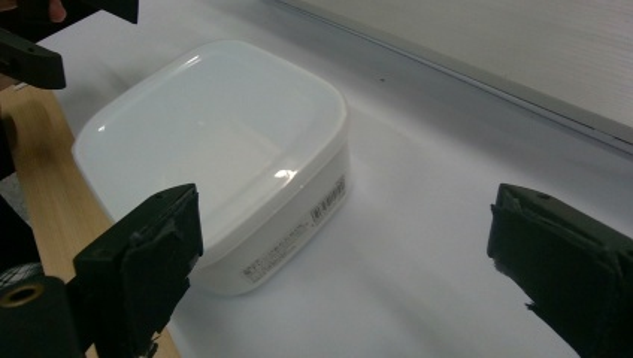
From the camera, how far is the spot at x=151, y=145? 15.5 centimetres
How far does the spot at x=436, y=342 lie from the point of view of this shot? 14.3 centimetres
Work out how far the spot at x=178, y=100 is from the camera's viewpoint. 16.8 centimetres
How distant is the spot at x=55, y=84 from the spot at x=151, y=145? 7.8 centimetres
